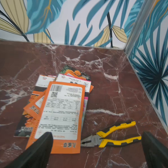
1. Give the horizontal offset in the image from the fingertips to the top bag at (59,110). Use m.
Left by 0.104 m
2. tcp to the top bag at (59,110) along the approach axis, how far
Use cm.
13.5 cm
